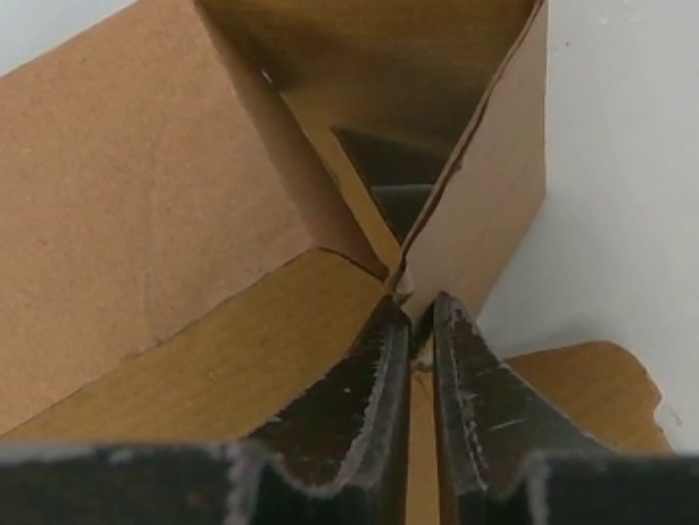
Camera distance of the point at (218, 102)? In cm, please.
11.2
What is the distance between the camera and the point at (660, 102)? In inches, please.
7.3
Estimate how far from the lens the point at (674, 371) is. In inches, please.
6.7
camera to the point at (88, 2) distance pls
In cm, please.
23.1
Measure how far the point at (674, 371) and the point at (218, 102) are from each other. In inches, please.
4.7
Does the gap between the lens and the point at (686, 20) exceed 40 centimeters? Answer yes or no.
no
